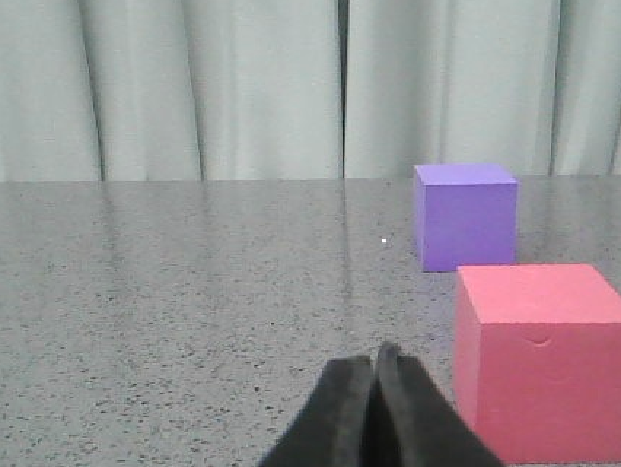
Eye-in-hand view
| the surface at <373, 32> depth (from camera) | 681 millimetres |
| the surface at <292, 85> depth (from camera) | 709 millimetres |
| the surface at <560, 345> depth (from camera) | 254 millimetres |
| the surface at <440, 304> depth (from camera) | 418 millimetres |
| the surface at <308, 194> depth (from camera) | 672 millimetres |
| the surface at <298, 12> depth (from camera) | 687 millimetres |
